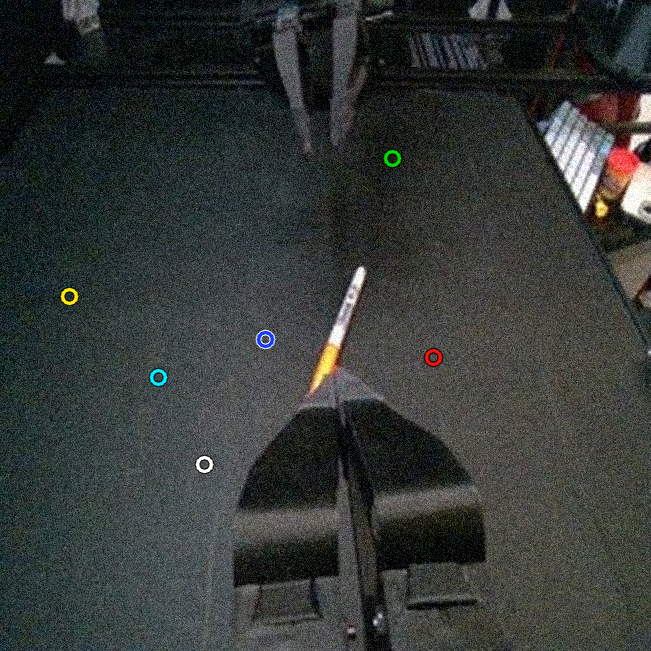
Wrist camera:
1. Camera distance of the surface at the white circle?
The depth at the surface at the white circle is 288 mm.
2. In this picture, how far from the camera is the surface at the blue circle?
The depth of the surface at the blue circle is 338 mm.
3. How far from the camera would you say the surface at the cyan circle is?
Seen from the camera, the surface at the cyan circle lies at a depth of 317 mm.
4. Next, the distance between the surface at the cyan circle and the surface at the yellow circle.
The surface at the yellow circle lies at a distance from the surface at the cyan circle of about 115 mm.
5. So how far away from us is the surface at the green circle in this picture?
The camera is separated from the surface at the green circle by 460 mm.
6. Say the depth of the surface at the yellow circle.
The estimated depth of the surface at the yellow circle from the camera is 354 mm.
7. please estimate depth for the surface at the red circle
The surface at the red circle is at a depth of 334 mm.
